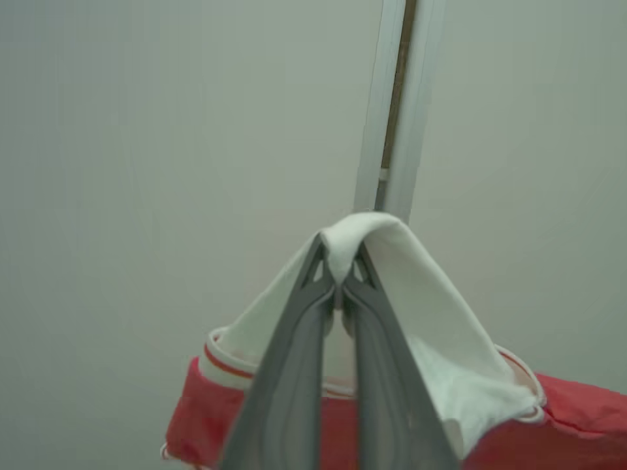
depth to the spot at (520, 166) ... 43.2 cm
the spot at (611, 198) vs the spot at (334, 180) closest ... The spot at (334, 180)
measured depth of the spot at (289, 134) ... 36.6 cm
